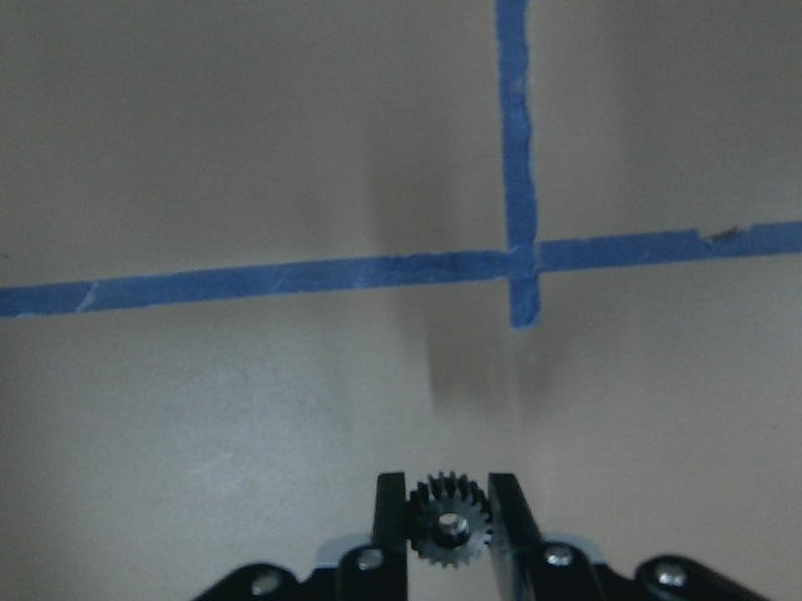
the gear at (x=449, y=510) distance from lens (millimeters) = 139
